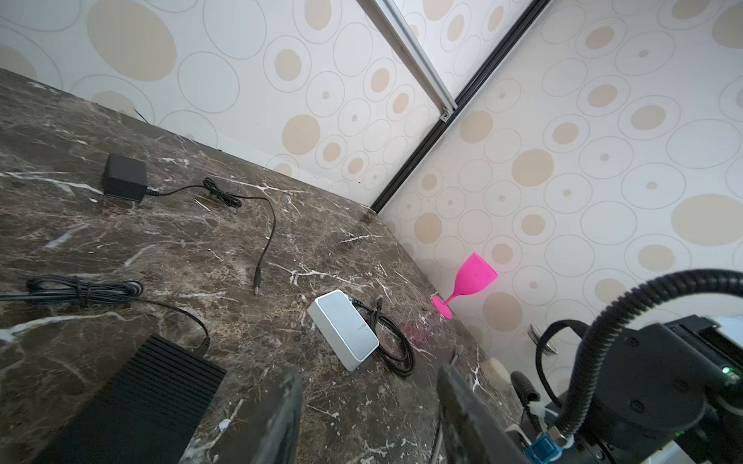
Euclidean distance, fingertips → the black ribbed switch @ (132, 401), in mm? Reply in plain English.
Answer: Measured from the fingertips, the black ribbed switch @ (132, 401) is 192 mm away.
